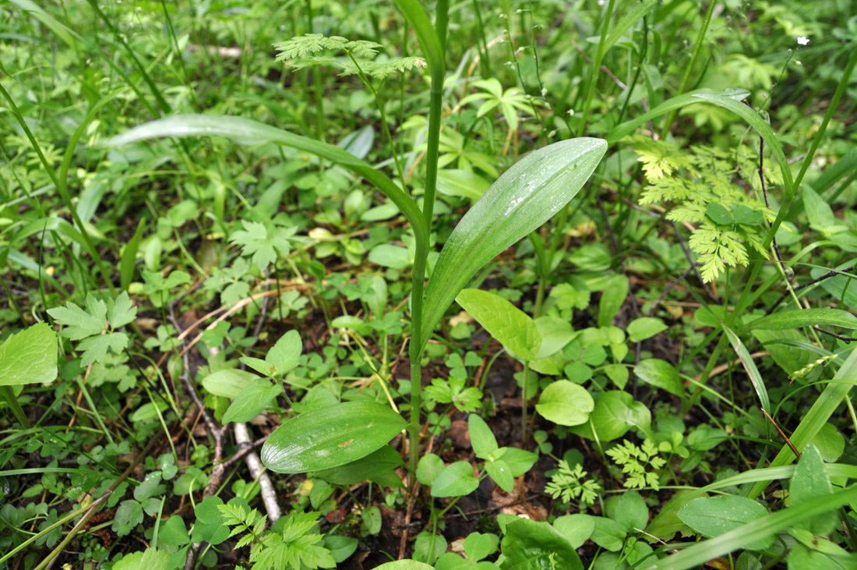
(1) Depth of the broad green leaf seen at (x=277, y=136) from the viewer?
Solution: 22.9 centimetres
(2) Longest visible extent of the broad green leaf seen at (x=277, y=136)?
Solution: 13.0 centimetres
